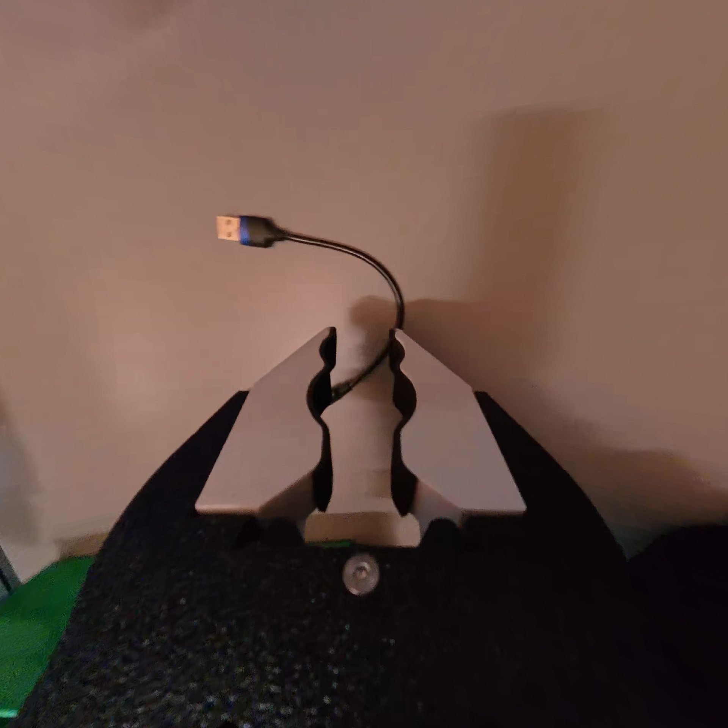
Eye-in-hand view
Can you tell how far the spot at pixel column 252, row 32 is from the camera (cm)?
Looks like 14.2cm.
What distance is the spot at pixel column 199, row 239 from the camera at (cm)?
Roughly 17.3cm.
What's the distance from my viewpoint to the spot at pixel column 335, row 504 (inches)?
The camera is 8.5in from the spot at pixel column 335, row 504.
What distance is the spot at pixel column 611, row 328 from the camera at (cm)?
The camera is 16.2cm from the spot at pixel column 611, row 328.
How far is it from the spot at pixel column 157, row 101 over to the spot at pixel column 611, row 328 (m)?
~0.262m
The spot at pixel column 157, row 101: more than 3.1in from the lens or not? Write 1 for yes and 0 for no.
1
